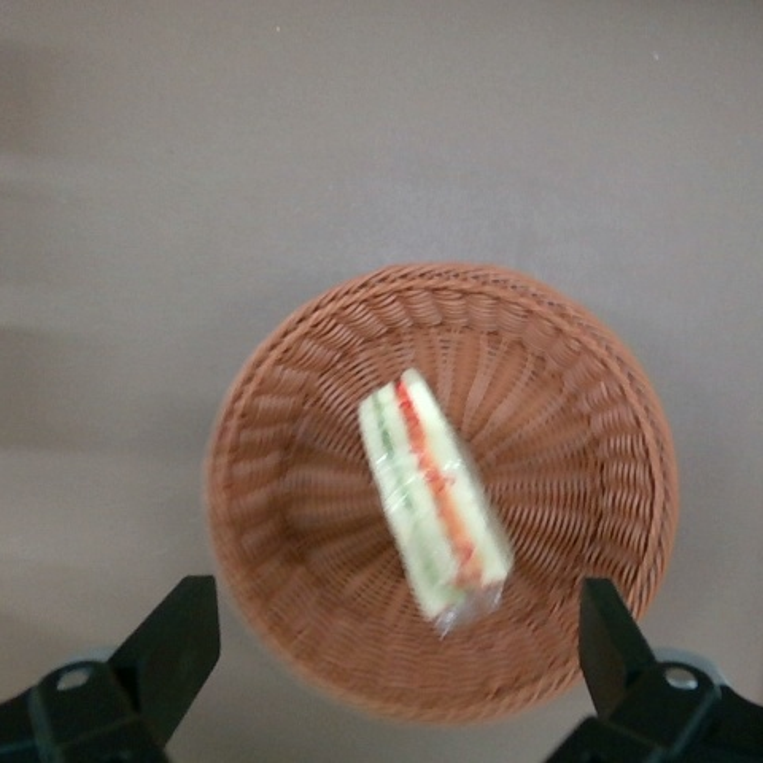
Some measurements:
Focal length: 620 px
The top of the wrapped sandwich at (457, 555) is 129 millimetres above the work surface.
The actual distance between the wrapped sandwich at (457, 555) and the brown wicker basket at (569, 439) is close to 143 millimetres.
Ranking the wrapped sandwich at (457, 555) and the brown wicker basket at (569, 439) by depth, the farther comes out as the brown wicker basket.
